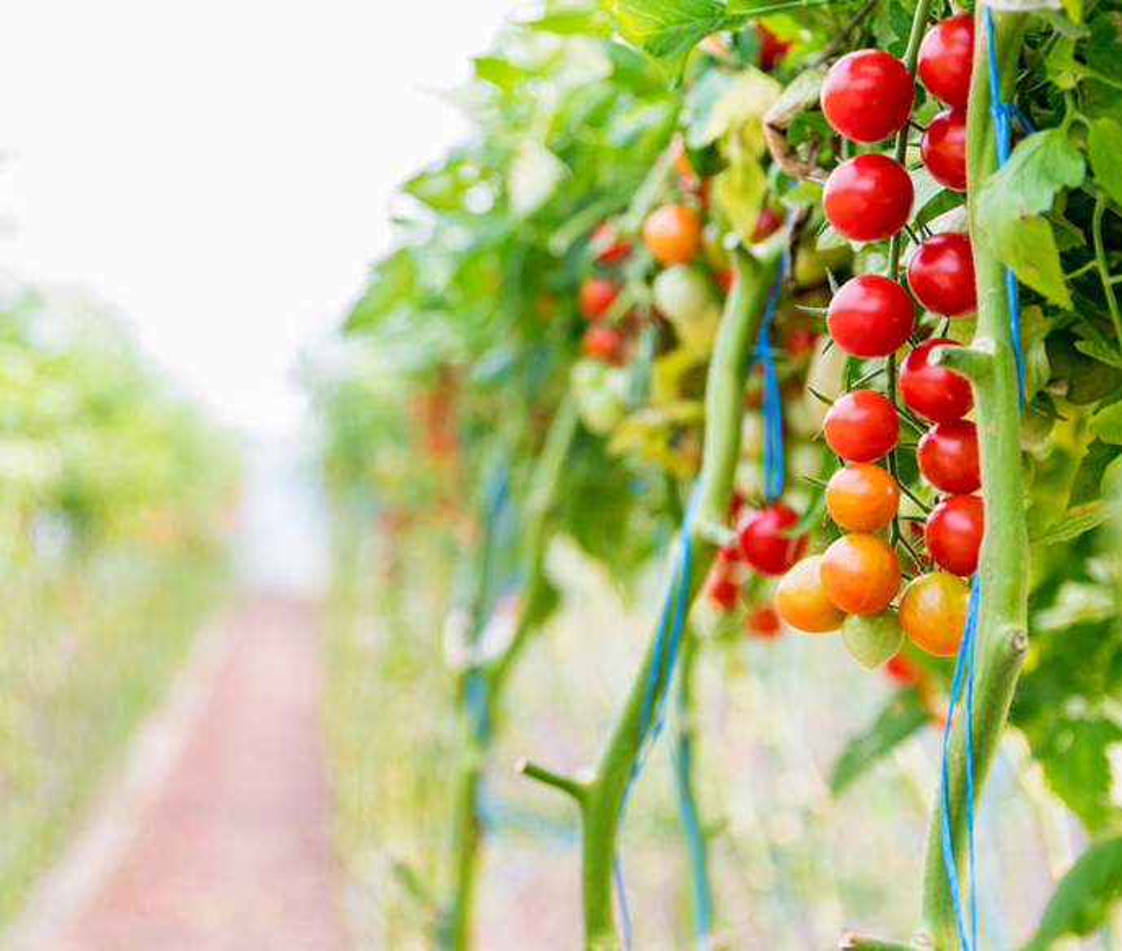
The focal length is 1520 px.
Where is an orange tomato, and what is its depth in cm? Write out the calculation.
Location: (860, 574)
Edge pixels: (842, 536), (878, 609)
Apparent size = sqrt((878 - 842)^2 + (609 - 536)^2) = 81 px
Physical size ≈ 2.6 cm
Depth = focal length * physical size / apparent size = 1520 * 2.6 / 81 = 48.8 cm
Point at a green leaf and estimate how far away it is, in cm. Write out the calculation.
Location: (1026, 209)
Edge pixels: (1025, 282), (1036, 132)
Apparent size = sqrt((1036 - 1025)^2 + (282 - 132)^2) = 150 px
Physical size ≈ 4.5 cm
Depth = focal length * physical size / apparent size = 1520 * 4.5 / 150 = 45.6 cm
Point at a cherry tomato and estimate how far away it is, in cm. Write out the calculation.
Location: (948, 59)
Edge pixels: (945, 101), (951, 17)
Apparent size = sqrt((951 - 945)^2 + (101 - 17)^2) = 84 px
Physical size ≈ 2.8 cm
Depth = focal length * physical size / apparent size = 1520 * 2.8 / 84 = 50.7 cm
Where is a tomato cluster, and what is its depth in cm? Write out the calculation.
Location: (924, 385)
Edge pixels: (880, 663), (938, 23)
Apparent size = sqrt((938 - 880)^2 + (663 - 23)^2) = 643 px
Physical size ≈ 21.0 cm
Depth = focal length * physical size / apparent size = 1520 * 21.0 / 643 = 49.6 cm
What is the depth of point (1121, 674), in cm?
81.8
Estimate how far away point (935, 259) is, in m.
0.50
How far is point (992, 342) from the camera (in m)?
0.46
